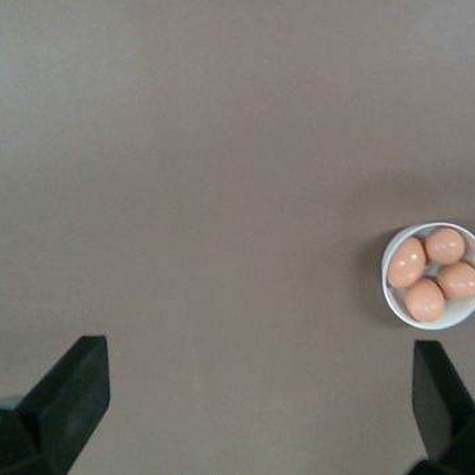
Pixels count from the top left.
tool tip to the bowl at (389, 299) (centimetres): 43.3
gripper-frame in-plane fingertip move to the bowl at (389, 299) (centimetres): right 11.4, then down 13.9
